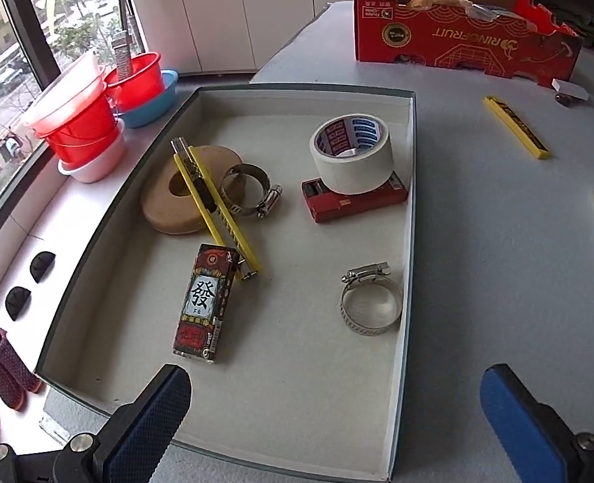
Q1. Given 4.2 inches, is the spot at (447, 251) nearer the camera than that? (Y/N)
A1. N

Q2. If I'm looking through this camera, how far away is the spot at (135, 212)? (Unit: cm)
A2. 25.1 centimeters

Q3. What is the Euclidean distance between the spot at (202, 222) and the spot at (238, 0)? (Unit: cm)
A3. 130.1 centimeters

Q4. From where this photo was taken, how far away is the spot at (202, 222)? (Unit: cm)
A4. 23.1 centimeters

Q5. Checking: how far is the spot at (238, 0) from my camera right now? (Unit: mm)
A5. 1114 millimeters

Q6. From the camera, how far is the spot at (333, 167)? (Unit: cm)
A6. 20.9 centimeters

